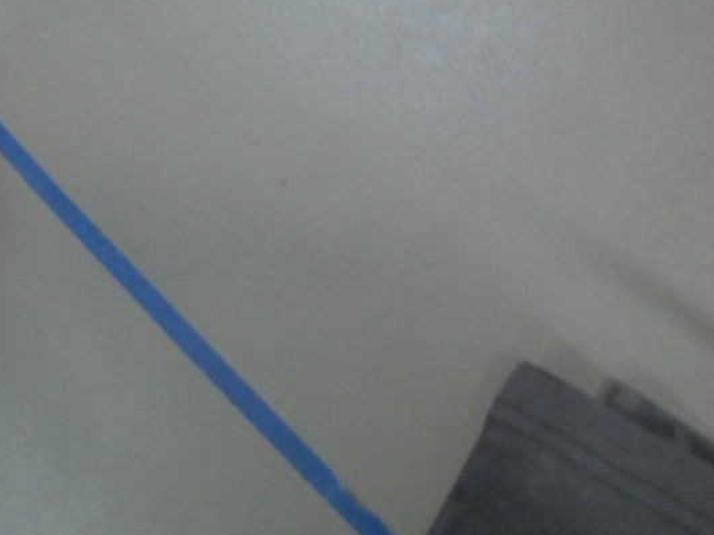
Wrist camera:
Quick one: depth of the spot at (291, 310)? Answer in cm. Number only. 24.5
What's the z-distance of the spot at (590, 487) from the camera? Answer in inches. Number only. 7.9
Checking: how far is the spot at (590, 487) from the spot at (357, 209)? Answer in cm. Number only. 12.7
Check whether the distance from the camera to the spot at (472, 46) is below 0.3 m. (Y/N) Y
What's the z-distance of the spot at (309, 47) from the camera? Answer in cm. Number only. 25.3
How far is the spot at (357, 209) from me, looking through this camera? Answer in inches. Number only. 9.5
